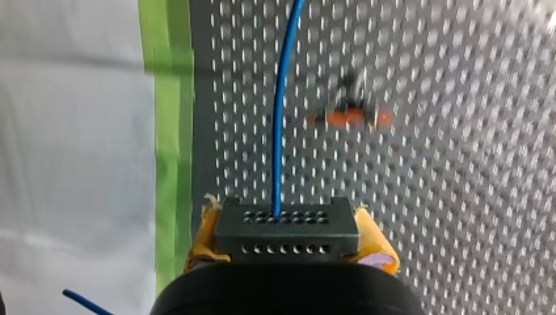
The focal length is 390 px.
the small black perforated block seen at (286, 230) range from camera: 120 millimetres
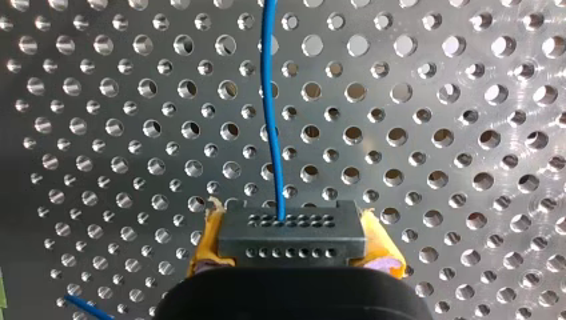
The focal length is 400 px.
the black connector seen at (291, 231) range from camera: 120 millimetres
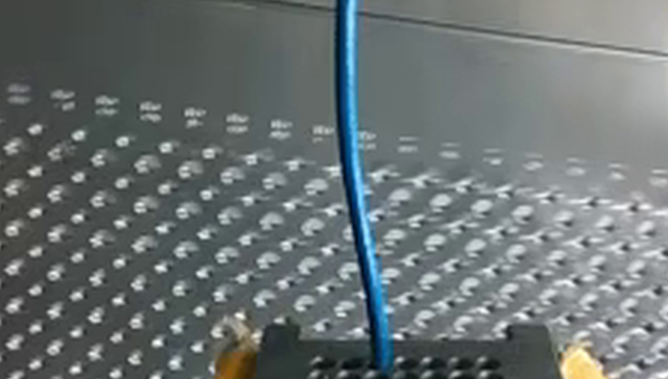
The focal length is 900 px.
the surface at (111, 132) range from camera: 427 millimetres
